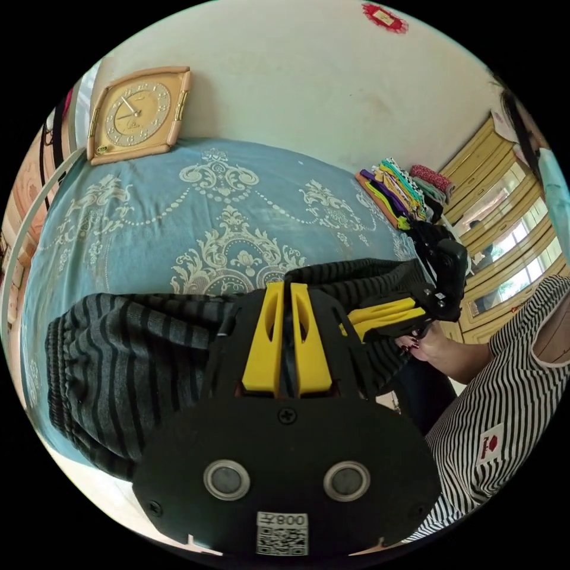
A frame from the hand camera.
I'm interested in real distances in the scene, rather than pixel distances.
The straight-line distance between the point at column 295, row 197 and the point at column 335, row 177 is 605 millimetres.
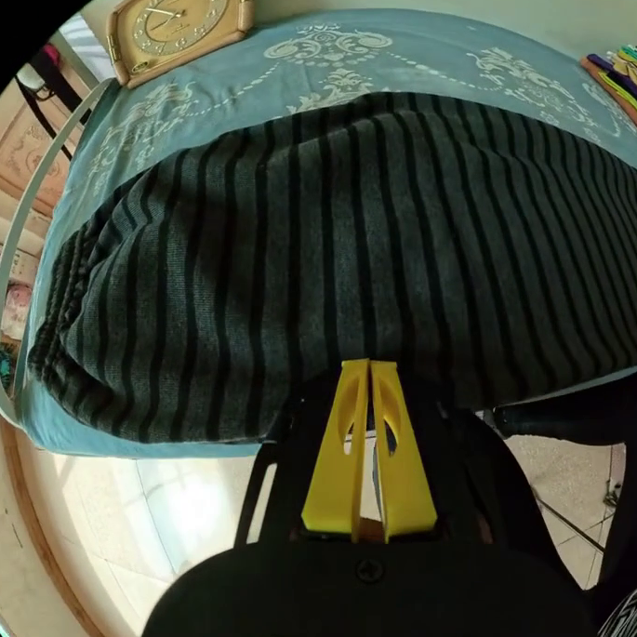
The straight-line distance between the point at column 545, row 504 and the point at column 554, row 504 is 50 millimetres.
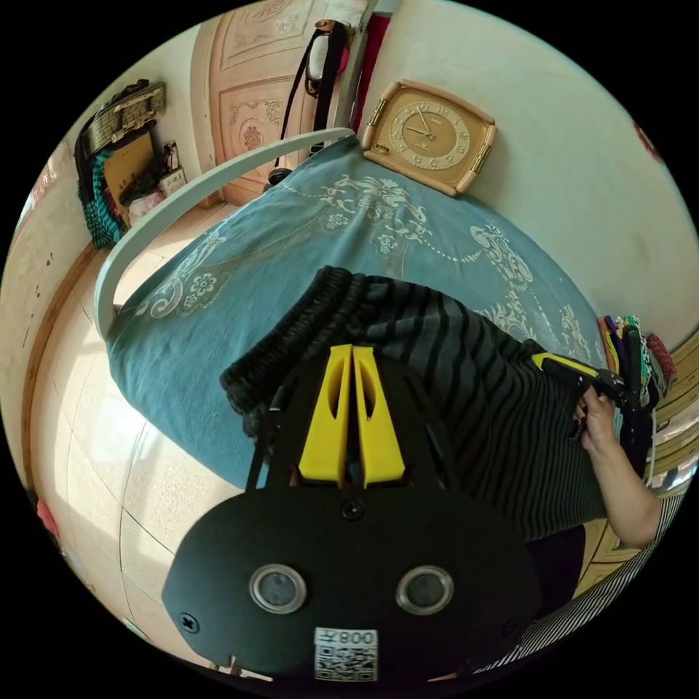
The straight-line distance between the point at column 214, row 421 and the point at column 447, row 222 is 924 millimetres.
